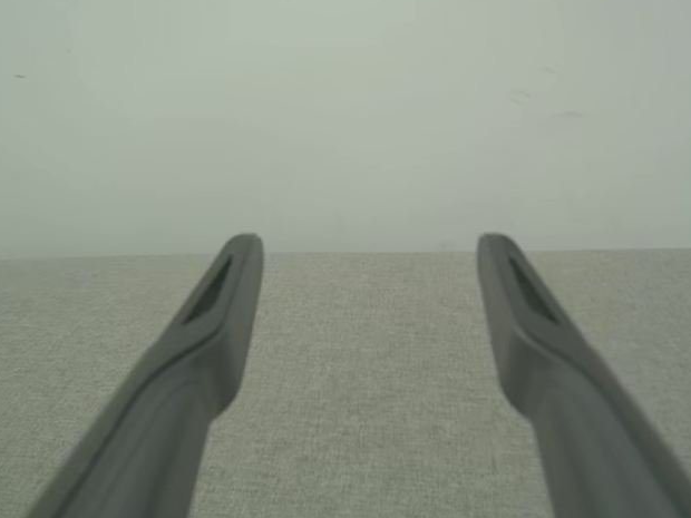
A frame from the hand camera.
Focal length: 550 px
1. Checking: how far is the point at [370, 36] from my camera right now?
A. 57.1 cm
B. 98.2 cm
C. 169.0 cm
A
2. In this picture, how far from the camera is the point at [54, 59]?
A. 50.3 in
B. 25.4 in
B
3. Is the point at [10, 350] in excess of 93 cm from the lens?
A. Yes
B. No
B
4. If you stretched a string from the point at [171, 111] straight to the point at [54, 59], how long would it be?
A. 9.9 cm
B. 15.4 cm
B
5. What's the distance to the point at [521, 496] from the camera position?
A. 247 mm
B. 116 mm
A
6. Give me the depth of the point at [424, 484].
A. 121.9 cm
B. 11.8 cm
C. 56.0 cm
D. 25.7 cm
D
